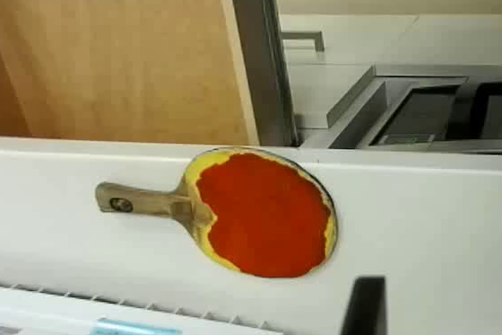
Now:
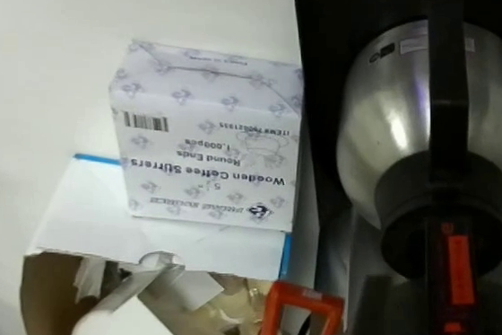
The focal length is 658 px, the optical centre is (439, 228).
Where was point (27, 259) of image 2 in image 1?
out of view
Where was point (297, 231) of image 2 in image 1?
out of view
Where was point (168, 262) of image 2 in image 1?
out of view
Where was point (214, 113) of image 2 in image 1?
out of view
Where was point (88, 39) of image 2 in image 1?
[490, 284]
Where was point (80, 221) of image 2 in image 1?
out of view
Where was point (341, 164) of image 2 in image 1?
out of view
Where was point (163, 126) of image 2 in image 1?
out of view
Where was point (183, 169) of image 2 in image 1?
out of view
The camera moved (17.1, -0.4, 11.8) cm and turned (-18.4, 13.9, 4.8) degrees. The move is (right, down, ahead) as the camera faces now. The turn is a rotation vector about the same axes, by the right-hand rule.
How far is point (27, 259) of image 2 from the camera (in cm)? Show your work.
Same point in image 1: out of view, so can't triangulate
Estimated depth ≈ 55.4 cm
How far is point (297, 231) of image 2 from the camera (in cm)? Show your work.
Same point in image 1: out of view, so can't triangulate
Estimated depth ≈ 63.5 cm
